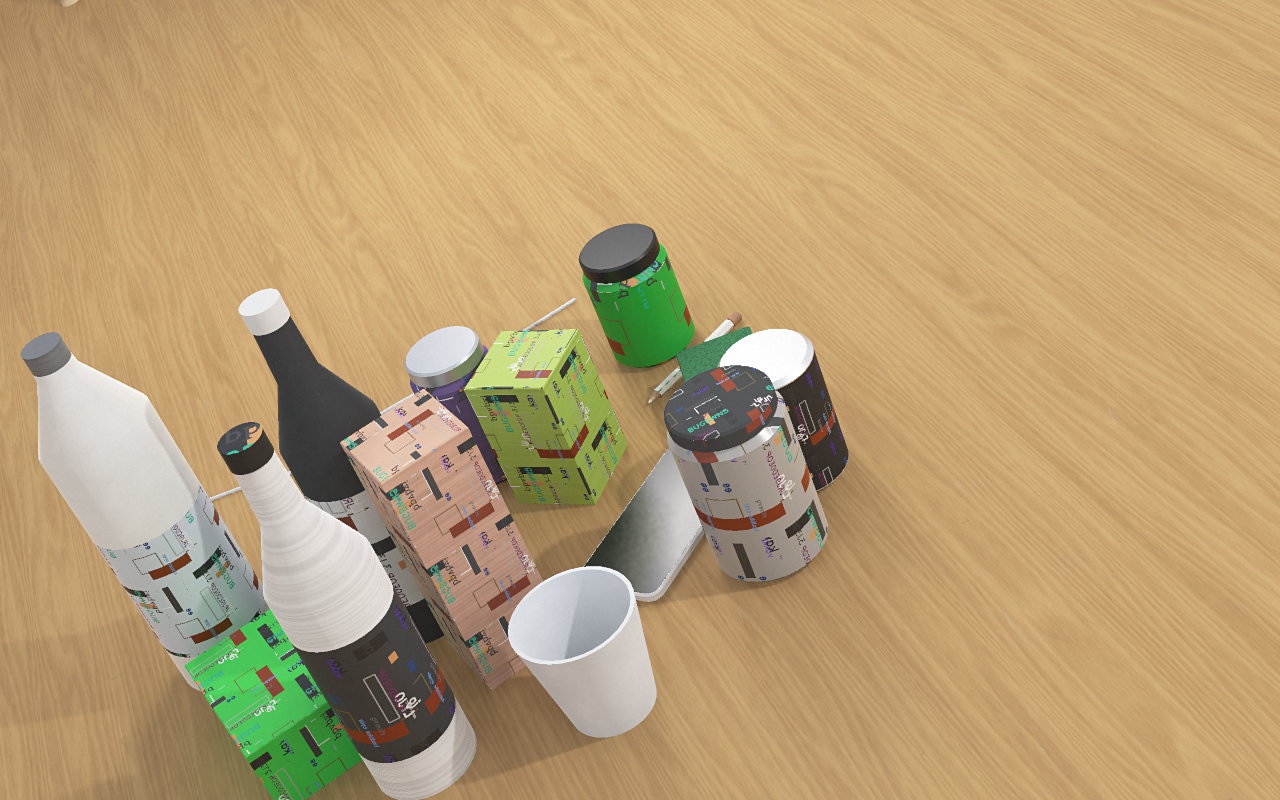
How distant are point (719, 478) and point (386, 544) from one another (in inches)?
10.03

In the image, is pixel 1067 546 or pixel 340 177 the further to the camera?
pixel 340 177

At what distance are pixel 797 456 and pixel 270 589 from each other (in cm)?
37.3

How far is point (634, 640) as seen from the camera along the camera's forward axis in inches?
49.14

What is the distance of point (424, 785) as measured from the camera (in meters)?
1.288

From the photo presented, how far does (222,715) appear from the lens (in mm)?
1334

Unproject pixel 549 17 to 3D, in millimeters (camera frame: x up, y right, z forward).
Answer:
(455, -108, 2240)

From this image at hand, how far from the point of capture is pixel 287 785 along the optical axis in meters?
1.318

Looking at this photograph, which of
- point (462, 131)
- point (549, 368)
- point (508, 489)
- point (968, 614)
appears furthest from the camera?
point (462, 131)

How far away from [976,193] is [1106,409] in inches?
13.26

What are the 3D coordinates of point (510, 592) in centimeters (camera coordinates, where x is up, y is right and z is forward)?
(-13.6, -9.1, 133.1)

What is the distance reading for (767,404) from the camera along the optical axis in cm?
128.1

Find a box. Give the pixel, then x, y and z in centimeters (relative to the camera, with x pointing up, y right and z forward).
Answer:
(274,710), at (-21.7, -25.6, 132.0)

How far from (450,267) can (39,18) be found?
4.257 ft

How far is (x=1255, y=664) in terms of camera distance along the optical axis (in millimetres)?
1154

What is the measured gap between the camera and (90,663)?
153.8cm

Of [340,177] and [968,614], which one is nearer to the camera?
[968,614]

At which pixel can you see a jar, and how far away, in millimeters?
(745,473), 1286 millimeters

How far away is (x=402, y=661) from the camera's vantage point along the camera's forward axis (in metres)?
1.238
